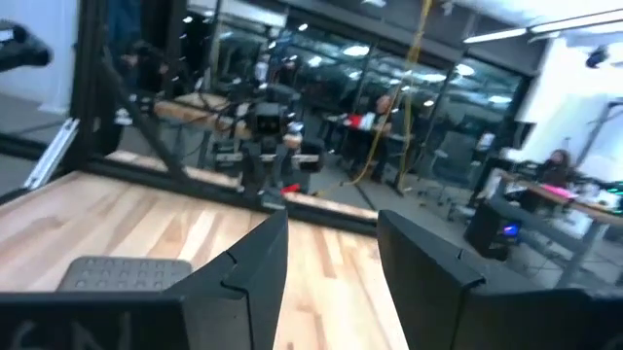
**Question:** Measure how far the surface at (405,122) and the surface at (550,118) are from each other.
**Answer:** roughly 6.7 feet

**Question:** Compute the norm of the vector from the surface at (59,147) to the surface at (553,120).
**Answer:** 18.2 feet

**Question:** Does the surface at (478,211) sit beyond the 5 feet mark from the camera? (Y/N)
**Answer:** Y

**Question:** Distance of the surface at (553,120) from the lens?
**Answer:** Approximately 14.6 feet.

**Question:** Distance of the surface at (405,122) from the lens?
**Answer:** Depth: 15.3 feet.

**Question:** In terms of distance from the camera, by what margin does the surface at (343,159) exceed the surface at (59,147)?
**Answer:** 13.2 feet more distance.

**Question:** For this image, determine the depth of the surface at (97,99).
**Answer:** 2.1 feet, roughly.

**Question:** What is the depth value of the surface at (550,118)?
**Answer:** I'd say 14.7 feet.

